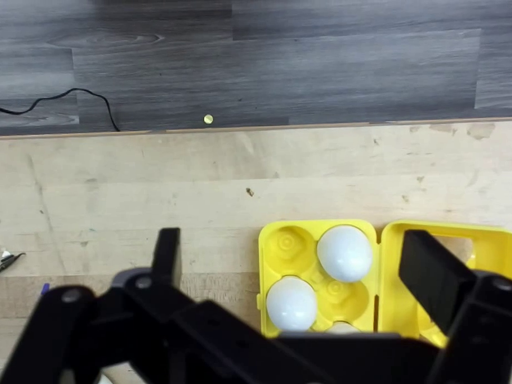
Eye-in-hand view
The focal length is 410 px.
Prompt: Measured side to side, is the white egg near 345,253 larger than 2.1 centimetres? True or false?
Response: true

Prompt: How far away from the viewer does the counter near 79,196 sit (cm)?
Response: 39.3 centimetres

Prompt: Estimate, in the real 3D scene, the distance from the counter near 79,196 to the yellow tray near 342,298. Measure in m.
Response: 0.267 metres

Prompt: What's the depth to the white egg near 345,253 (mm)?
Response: 338 millimetres

